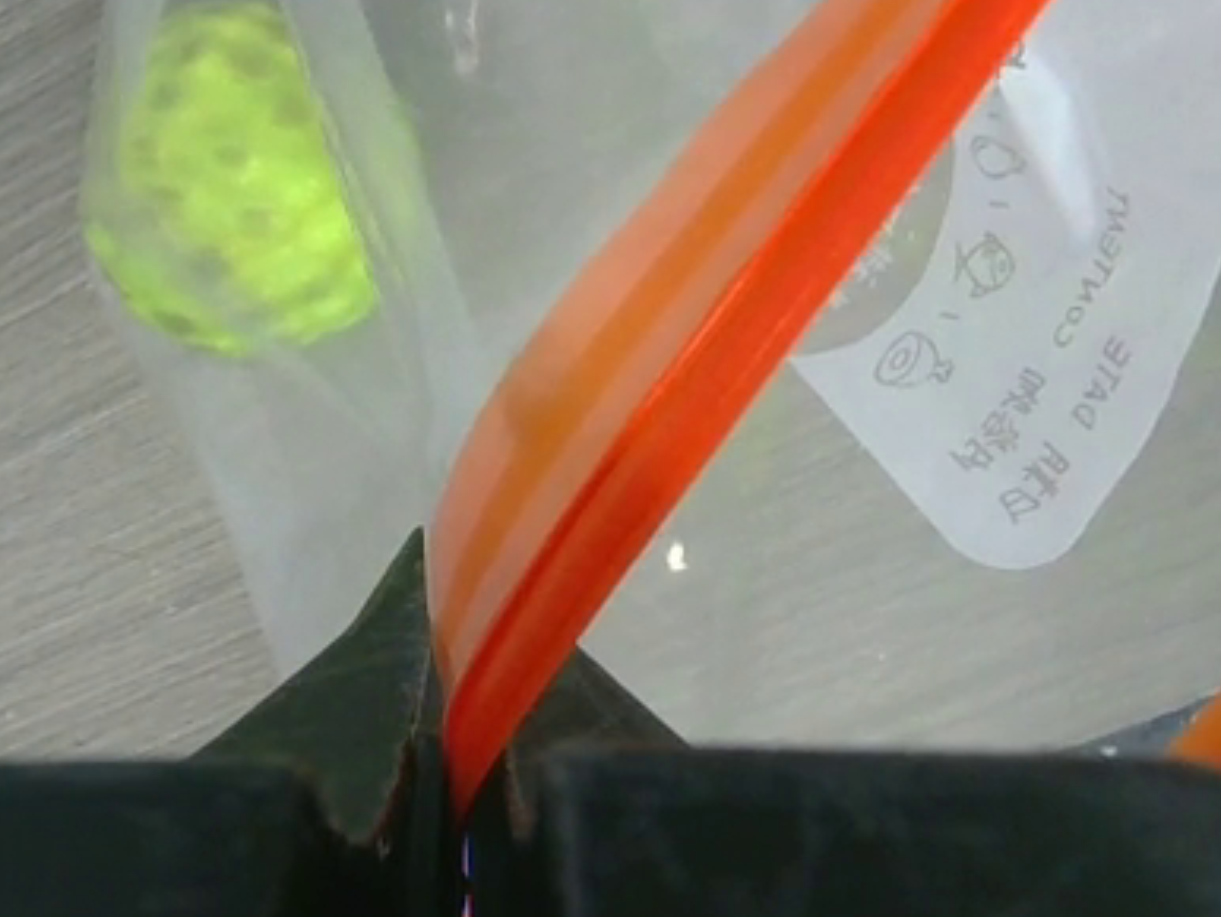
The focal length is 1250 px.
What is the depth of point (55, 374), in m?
0.343
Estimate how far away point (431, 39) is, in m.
0.310
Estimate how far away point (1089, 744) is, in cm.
38.8
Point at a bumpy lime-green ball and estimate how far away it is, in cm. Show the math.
Position in the image: (232, 248)
Edge pixels: (157, 36), (259, 342)
Span in the image = sqrt((259 - 157)^2 + (342 - 36)^2) = 323 px
Actual span: about 8.0 cm
Distance from the camera = focal length * actual span / span in the image = 1250 * 8.0 / 323 = 31.0 cm
